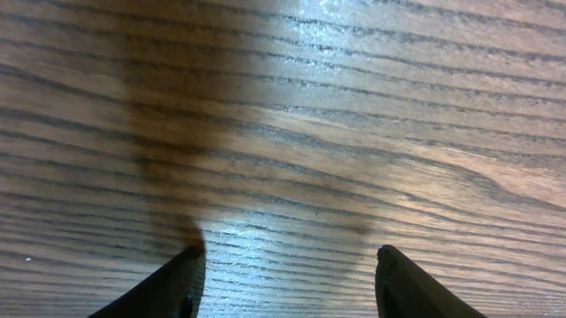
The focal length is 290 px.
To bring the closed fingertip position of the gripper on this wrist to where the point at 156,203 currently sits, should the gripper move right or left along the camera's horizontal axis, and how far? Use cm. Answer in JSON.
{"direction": "left", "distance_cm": 3.8}

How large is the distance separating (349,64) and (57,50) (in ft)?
0.247

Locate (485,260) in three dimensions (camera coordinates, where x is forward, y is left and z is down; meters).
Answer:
(0.123, -0.087, 0.044)

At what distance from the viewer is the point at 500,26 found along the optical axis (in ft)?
0.286

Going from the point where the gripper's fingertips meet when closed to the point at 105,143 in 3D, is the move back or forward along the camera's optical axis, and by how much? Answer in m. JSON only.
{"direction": "back", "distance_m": 0.017}

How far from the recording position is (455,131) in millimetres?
97

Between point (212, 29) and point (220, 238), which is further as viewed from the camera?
point (220, 238)

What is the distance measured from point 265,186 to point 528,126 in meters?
0.097

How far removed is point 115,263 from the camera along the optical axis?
9.2 cm

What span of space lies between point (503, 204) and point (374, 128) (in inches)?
2.71

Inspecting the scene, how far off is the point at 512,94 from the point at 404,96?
0.040m

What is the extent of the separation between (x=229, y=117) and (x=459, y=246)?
106mm

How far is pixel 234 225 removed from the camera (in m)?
0.095

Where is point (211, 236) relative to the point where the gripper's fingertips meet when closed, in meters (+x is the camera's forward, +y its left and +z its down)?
(-0.001, 0.023, -0.008)

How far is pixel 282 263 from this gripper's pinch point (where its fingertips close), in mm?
9

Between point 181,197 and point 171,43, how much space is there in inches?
1.73

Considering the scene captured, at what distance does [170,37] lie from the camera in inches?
2.85

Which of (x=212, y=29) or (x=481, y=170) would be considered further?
(x=481, y=170)

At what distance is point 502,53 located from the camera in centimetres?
9.0

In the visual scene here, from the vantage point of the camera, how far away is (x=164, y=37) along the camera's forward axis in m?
0.072

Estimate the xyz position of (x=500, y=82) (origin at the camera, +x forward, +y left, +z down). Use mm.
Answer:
(94, -71, -25)

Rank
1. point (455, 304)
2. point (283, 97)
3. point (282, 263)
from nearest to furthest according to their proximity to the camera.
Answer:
point (455, 304) < point (283, 97) < point (282, 263)

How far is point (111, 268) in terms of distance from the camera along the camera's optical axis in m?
0.092

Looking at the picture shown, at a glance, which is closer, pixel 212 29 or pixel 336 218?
pixel 212 29

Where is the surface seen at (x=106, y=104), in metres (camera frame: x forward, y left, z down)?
(0.075, 0.047, -0.014)

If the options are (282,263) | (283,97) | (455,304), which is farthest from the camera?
(282,263)

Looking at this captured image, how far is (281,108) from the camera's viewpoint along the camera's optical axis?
3.30 inches
